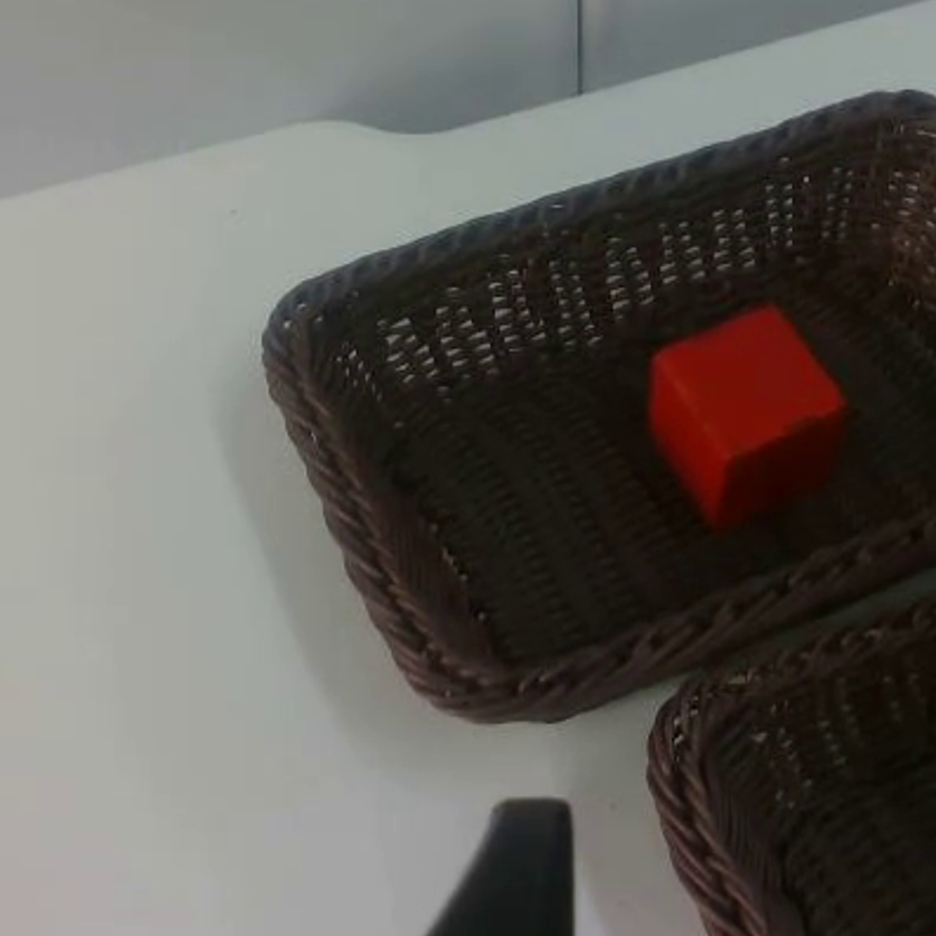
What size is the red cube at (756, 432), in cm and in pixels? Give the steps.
Physical size ≈ 6.6 cm
Opposite edges: (706, 332), (790, 499)
Apparent size = sqrt((790 - 706)^2 + (499 - 332)^2) = 187 px
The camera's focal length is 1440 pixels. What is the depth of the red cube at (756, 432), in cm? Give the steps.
Depth = focal length * physical size / apparent size = 1440 * 6.6 / 187 = 50.8 cm
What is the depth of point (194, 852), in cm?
46.6
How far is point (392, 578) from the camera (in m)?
0.440
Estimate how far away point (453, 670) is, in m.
0.423
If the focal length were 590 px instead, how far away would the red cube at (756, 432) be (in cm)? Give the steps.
Depth = focal length * physical size / apparent size = 590 * 6.6 / 187 = 20.8 cm
